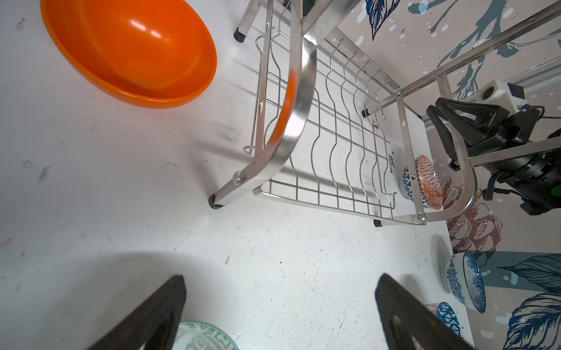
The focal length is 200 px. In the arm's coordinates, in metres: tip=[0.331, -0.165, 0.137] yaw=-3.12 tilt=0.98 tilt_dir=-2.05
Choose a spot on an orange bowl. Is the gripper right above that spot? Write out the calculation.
Orange bowl: at (139, 46)
Spot straight below the gripper: (202, 266)
Offset right in the image ≈ -0.087 m
Offset up in the image ≈ 0.184 m
Image right, in the arm's axes = (cos(yaw), sin(yaw)) = (cos(-3.12), sin(-3.12)) = (-1.000, -0.022)
Image up, in the arm's axes = (-sin(yaw), cos(yaw)) = (0.022, -1.000)
Move = offset right * image right + offset up * image up = -0.087 * (-1.000, -0.022) + 0.184 * (0.022, -1.000) = (0.091, -0.182) m
New position = tip + move = (0.331, -0.165) + (0.091, -0.182) = (0.422, -0.347) m
Distance to move = sqrt(0.091^2 + (-0.182)^2) = 0.203 m
Lined up (within 0.02 m)? 0.203 >= 0.02, so no
